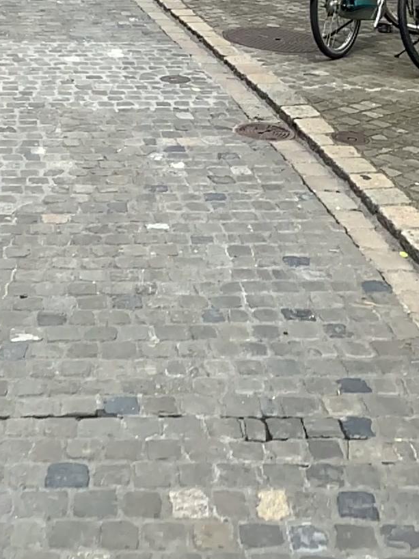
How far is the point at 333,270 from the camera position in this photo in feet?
12.6

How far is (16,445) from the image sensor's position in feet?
8.90

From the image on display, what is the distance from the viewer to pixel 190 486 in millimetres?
2611

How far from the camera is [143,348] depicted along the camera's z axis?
3.23 metres

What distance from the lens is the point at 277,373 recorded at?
315 cm

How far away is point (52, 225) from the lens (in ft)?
13.2

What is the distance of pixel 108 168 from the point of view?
4.65m

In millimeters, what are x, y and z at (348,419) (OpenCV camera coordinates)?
(367, 365, 2946)

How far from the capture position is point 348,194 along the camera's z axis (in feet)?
14.9

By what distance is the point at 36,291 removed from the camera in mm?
3524
